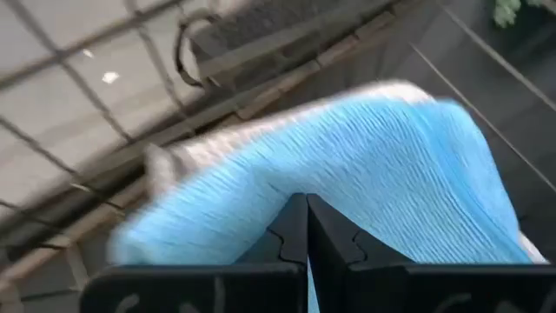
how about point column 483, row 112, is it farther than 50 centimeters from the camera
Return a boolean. false
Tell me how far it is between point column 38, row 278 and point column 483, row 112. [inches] 12.3 inches
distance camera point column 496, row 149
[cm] 20.3 centimeters
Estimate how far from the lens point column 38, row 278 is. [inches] 5.9 inches
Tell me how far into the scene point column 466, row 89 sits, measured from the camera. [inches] 8.8 inches
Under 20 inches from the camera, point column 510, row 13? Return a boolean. true
